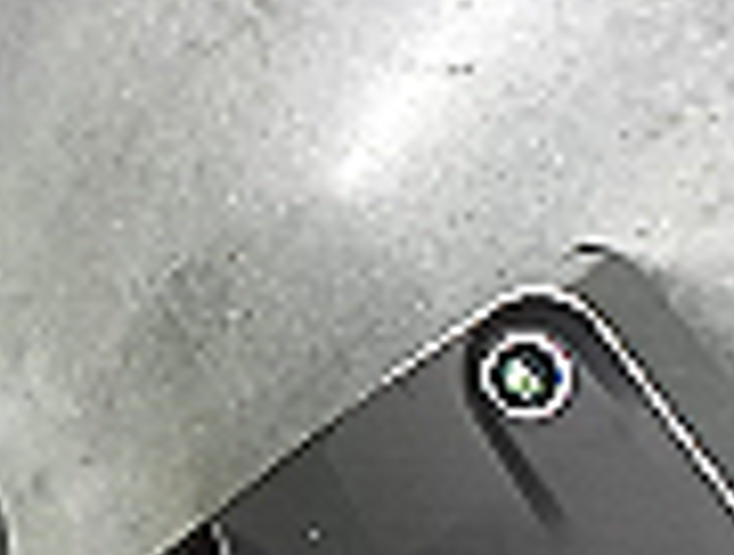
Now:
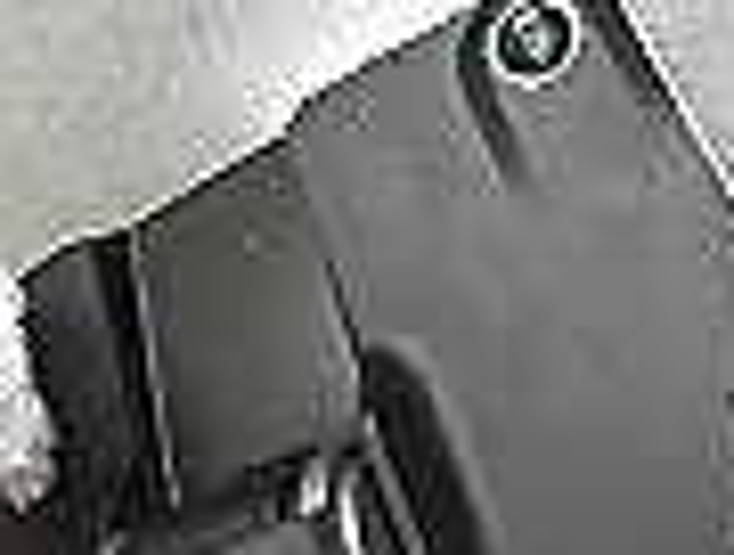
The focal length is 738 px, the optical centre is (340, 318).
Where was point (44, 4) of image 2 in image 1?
[104, 256]
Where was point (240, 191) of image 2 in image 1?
[297, 484]
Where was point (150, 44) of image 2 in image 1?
[201, 282]
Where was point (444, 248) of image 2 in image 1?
out of view
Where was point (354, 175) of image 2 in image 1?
[393, 500]
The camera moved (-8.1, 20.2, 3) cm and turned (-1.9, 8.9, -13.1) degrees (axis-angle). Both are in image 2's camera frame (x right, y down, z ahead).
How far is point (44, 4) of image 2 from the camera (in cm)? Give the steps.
Same point in image 1: (104, 256)
Lens distortion: small
Corrected for the turn = (104, 256) rotated by (1.9, -8.9, 13.1) degrees = (-5, 158)
Disparity in y = 158 − 4 = 154 px
Pixels from centre = 158 − 318 = -160 px
Depth = (focal length × move down − pixels from centre × move ahead) ÷ disparity = (738 × 20.2 − (-160) × 3) ÷ 154 = (14907.6 − (-480)) ÷ 154 = 15387.6 ÷ 154 = 99.9 cm
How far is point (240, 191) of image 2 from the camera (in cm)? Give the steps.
Same point in image 1: (297, 484)
Lens distortion: small
Corrected for the turn = (297, 484) rotated by (1.9, -8.9, 13.1) degrees = (147, 435)
Disparity in y = 435 − 191 = 244 px
Pixels from centre = 435 − 318 = 117 px
Depth = (focal length × move down − pixels from centre × move ahead) ÷ disparity = (738 × 20.2 − 117 × 3) ÷ 244 = (14907.6 − 351) ÷ 244 = 14556.6 ÷ 244 = 59.7 cm
